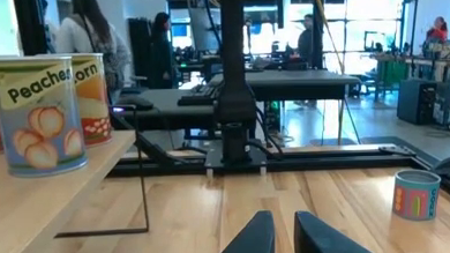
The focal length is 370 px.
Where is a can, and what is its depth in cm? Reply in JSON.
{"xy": [32, 92], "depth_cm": 29.9}
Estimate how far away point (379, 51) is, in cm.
489.3
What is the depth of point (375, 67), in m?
5.18
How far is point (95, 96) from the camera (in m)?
0.41
